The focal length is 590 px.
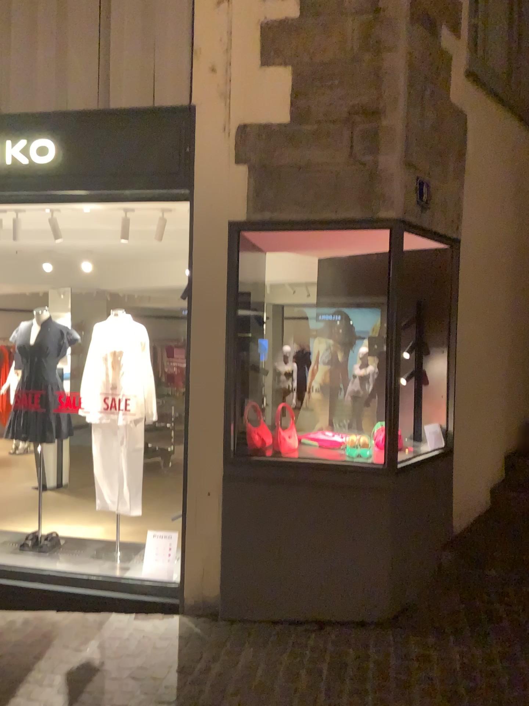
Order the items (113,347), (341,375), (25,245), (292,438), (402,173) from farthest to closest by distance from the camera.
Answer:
(341,375) > (25,245) > (113,347) > (292,438) > (402,173)

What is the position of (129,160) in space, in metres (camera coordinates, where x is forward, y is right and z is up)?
(3.64, -0.83, 1.14)

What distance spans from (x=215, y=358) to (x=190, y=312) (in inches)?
13.0

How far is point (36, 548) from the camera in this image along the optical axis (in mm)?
4281

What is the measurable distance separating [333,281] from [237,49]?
1.95m

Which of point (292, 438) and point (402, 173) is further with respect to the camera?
point (292, 438)

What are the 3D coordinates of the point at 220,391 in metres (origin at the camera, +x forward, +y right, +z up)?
(3.56, -0.26, -0.28)

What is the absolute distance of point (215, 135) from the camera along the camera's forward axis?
11.6ft

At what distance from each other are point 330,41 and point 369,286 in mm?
1778

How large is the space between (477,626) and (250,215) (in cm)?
257

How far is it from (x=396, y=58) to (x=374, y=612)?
123 inches

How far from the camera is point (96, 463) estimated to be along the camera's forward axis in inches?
166

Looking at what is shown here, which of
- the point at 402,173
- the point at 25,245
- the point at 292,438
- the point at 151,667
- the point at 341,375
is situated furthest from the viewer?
the point at 341,375

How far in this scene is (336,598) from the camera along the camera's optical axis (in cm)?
337

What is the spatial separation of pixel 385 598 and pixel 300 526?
63cm

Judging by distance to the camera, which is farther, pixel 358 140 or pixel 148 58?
pixel 148 58

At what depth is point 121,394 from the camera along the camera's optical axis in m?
4.12

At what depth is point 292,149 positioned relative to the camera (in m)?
3.43

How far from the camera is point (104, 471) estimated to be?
13.8 ft

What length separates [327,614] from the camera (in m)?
3.35

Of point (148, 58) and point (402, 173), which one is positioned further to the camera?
point (148, 58)

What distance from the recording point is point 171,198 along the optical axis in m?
3.66

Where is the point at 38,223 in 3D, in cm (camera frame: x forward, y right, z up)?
(408, -156, 84)
